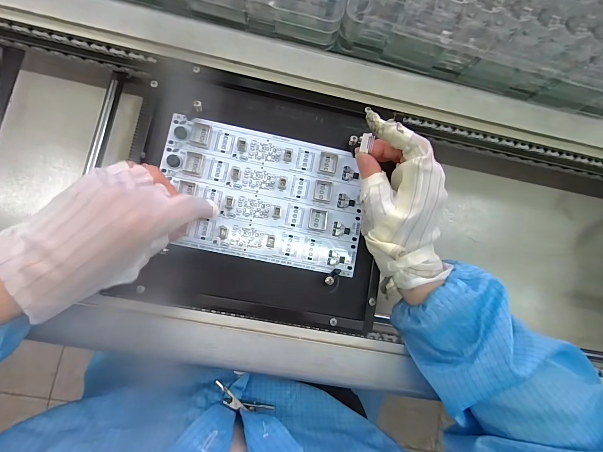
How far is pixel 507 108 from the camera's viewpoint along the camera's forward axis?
34.2cm

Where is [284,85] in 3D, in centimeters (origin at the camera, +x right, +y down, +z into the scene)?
(-1.8, -15.2, 34.2)

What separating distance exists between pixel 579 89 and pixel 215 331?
44.3 cm

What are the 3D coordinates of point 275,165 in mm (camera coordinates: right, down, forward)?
(-27, -62, 327)

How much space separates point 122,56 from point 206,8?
0.330ft

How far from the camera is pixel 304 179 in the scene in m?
0.328

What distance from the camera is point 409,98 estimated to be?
1.116 ft

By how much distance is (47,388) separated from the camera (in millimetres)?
940

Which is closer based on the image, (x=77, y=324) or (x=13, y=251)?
(x=13, y=251)

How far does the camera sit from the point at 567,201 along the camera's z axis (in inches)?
18.71

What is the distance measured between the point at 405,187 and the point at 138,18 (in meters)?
0.315

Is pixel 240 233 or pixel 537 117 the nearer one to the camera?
pixel 240 233

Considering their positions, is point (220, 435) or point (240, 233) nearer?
point (220, 435)

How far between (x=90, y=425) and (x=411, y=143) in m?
0.329

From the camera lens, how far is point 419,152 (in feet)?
0.854

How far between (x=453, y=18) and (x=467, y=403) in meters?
0.348

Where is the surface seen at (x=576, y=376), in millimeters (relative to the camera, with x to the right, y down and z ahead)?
(228, 125, 262)

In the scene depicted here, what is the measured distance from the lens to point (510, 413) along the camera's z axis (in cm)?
25.3

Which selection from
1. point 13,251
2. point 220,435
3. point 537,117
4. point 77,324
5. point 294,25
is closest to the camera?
point 13,251

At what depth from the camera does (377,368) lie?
0.305 meters

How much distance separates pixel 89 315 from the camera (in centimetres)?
27.9

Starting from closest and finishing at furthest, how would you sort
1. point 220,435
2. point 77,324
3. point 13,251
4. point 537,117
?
point 13,251 < point 220,435 < point 77,324 < point 537,117

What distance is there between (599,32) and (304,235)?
14.22 inches
